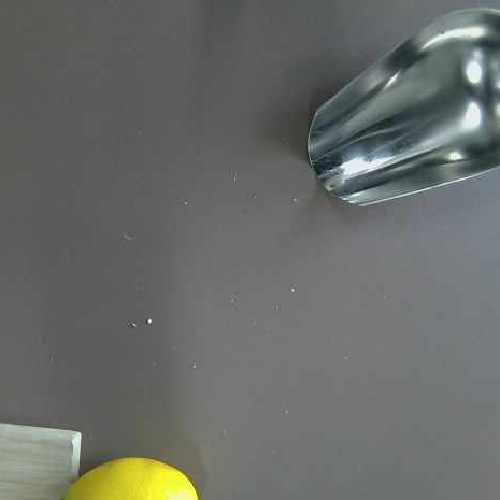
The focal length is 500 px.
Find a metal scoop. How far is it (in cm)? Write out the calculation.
Pixel: (457, 101)
Edge pixels: (408, 41), (497, 165)
Apparent size = √((497 − 408)² + (165 − 41)²) = 153 px
Real size ≈ 9.6 cm
Depth = focal length × real size / apparent size = 500 × 9.6 / 153 = 31.4 cm
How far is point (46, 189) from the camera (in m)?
0.343
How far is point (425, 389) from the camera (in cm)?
35.9
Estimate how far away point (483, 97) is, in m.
0.315
